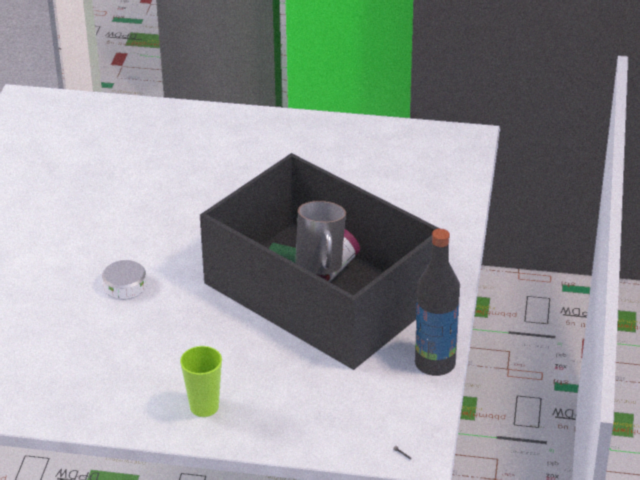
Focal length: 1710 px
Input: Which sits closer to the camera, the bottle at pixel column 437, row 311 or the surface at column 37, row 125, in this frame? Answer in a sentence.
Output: The closer one is the bottle at pixel column 437, row 311.
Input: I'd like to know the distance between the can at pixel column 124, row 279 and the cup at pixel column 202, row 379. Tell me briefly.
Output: Roughly 0.39 meters.
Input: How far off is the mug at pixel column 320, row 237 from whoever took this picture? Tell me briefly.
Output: Looks like 3.15 meters.
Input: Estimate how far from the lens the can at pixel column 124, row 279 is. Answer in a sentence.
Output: It's about 3.29 meters away.
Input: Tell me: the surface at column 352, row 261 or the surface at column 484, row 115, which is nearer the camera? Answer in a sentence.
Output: The surface at column 352, row 261 is in front.
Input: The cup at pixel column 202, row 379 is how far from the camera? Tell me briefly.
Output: Roughly 2.97 meters from the viewpoint.
